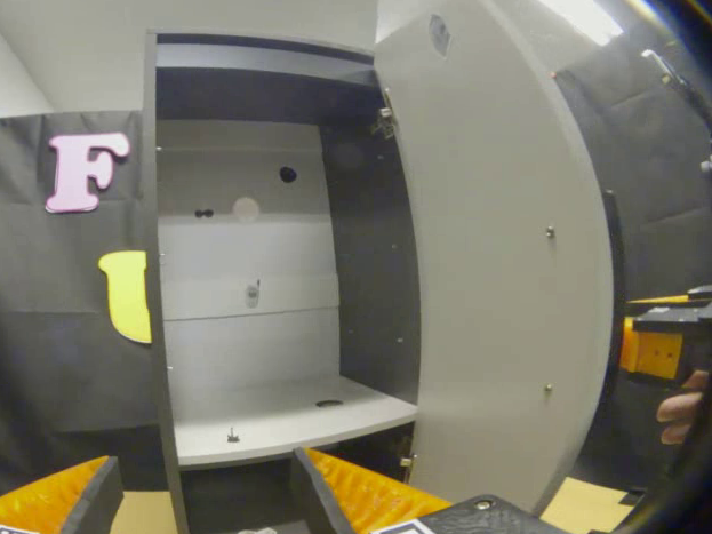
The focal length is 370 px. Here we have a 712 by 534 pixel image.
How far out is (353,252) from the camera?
653mm

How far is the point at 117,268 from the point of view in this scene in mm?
765

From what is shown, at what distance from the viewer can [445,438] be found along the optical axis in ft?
1.47

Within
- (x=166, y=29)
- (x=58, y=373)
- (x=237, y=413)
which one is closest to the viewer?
(x=166, y=29)

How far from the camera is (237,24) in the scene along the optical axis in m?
1.67

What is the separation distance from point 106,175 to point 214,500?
93.5 centimetres

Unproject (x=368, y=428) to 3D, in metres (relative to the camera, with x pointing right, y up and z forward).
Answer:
(0.034, -0.236, 0.447)

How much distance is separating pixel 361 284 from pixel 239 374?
0.912 feet

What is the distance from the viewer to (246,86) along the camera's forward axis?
45.9 centimetres

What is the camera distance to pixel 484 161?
0.41 meters

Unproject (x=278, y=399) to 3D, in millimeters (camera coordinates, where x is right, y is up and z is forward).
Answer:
(-111, -241, 544)

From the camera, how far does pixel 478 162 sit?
1.356ft

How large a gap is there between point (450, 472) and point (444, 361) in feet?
0.61

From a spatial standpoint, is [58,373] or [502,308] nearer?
[502,308]

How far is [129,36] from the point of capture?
1.43 m

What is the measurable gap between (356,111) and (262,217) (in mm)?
279

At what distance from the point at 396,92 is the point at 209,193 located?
37.3 centimetres

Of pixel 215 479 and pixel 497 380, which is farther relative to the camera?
pixel 215 479

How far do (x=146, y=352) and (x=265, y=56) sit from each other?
2.564 ft

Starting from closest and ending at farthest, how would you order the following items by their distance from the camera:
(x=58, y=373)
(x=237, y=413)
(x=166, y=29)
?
(x=166, y=29) → (x=237, y=413) → (x=58, y=373)

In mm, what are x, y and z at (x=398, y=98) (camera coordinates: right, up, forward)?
(86, 278, 503)

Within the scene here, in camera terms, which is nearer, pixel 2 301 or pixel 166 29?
pixel 166 29

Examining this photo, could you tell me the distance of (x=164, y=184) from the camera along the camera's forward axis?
54.5 centimetres
